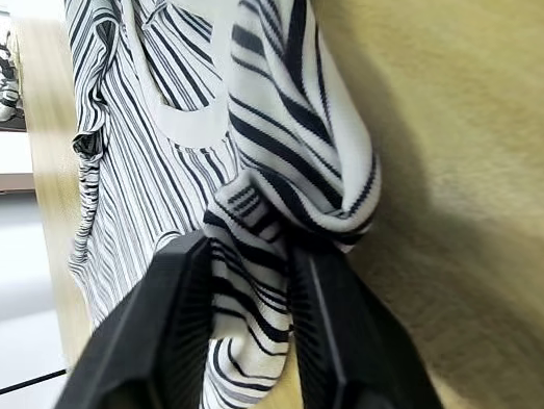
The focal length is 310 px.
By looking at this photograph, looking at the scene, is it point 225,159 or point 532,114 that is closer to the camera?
point 532,114

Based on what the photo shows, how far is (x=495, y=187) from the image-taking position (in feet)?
0.229

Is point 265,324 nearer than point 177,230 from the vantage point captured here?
Yes

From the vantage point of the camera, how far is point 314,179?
0.078m

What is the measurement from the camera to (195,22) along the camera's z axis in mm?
136

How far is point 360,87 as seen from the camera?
0.082 m

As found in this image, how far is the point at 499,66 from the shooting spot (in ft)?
0.222

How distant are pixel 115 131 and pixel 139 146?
0.065 m

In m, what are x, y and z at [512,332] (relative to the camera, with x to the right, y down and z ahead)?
(0.052, 0.028, 0.069)

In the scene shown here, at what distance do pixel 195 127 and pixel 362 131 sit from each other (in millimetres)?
90

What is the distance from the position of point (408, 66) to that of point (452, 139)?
2.1cm

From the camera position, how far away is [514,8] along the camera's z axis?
0.064 metres

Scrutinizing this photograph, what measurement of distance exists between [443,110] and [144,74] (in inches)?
6.30

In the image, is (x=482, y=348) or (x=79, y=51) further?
(x=79, y=51)

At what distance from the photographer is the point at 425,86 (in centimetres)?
7.6

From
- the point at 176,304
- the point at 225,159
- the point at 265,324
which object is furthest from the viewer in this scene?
the point at 225,159

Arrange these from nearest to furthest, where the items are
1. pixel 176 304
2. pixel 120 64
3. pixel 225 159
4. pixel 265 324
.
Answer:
pixel 176 304 < pixel 265 324 < pixel 225 159 < pixel 120 64

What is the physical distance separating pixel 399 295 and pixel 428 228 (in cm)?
1.9

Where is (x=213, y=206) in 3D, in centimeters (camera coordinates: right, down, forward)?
(-1.6, 0.1, 8.4)

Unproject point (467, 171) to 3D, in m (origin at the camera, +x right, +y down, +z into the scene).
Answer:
(0.044, -0.007, 0.073)

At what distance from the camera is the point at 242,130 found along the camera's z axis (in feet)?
0.285

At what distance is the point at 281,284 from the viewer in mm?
85

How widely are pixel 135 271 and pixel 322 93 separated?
195mm
